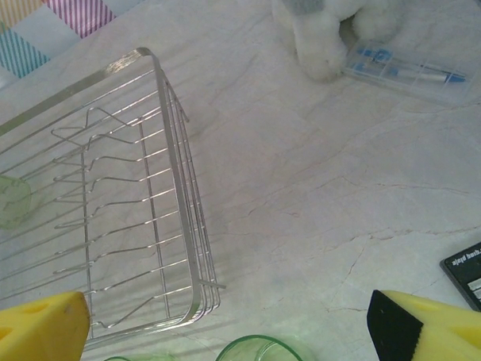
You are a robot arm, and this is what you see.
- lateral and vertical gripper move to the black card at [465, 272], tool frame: Right by 20.0 cm, down by 10.4 cm
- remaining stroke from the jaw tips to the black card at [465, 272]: 13.4 cm
